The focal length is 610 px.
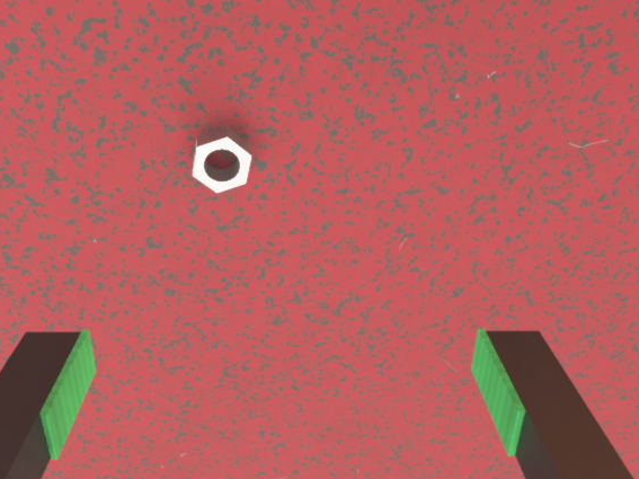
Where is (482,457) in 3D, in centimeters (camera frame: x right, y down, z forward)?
(9.4, 12.5, 35.2)

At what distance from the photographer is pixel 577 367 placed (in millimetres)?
322

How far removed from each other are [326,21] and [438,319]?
148 mm

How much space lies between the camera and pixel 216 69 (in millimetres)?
206

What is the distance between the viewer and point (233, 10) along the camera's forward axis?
197mm

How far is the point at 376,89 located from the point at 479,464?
0.24m

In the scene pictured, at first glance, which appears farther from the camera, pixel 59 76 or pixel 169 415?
pixel 169 415

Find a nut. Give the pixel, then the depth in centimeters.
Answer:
[227, 175], 22.2 centimeters

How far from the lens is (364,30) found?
207 millimetres

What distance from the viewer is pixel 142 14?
0.19 metres

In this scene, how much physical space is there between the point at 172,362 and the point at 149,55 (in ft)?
0.46

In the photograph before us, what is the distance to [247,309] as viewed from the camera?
265 millimetres

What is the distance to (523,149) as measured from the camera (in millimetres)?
243

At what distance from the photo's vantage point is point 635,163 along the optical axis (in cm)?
25.6

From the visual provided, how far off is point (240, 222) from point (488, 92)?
0.11 metres

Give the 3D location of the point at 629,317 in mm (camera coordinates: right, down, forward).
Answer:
(153, 39, 307)
